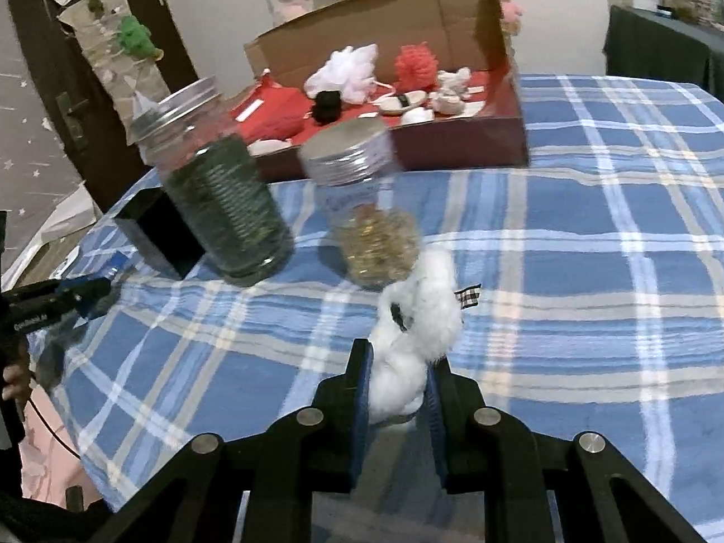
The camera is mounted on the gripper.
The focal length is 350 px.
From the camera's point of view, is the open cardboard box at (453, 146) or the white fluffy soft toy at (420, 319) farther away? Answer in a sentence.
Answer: Of the white fluffy soft toy at (420, 319) and the open cardboard box at (453, 146), the more distant from the viewpoint is the open cardboard box.
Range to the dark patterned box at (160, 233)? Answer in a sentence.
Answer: Looking through the camera, the dark patterned box at (160, 233) is about 220mm away.
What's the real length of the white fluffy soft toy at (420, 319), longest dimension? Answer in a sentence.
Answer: The estimated length of the white fluffy soft toy at (420, 319) is 67mm.
